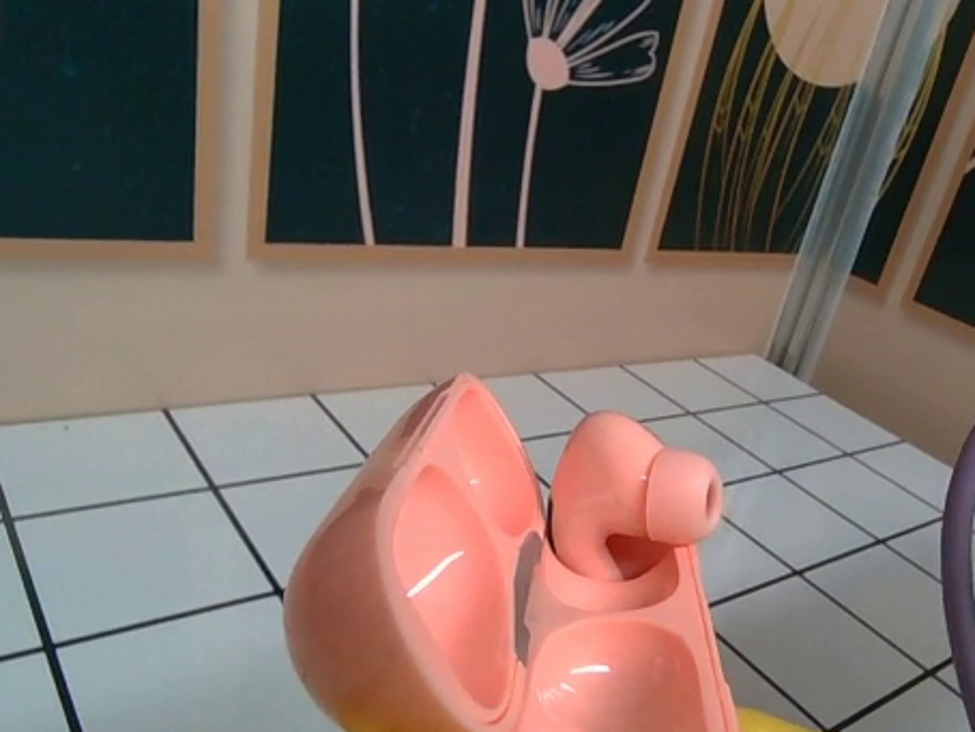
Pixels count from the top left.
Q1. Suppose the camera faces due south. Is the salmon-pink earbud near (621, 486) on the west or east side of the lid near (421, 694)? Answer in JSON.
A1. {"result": "west"}

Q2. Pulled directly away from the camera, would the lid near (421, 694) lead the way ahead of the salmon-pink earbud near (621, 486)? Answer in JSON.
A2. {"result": "no"}

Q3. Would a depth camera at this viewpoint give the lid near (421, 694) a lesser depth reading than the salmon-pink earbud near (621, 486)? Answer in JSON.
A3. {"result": "yes"}

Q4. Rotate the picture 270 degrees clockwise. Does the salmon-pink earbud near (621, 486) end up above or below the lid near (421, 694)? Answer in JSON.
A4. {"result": "above"}

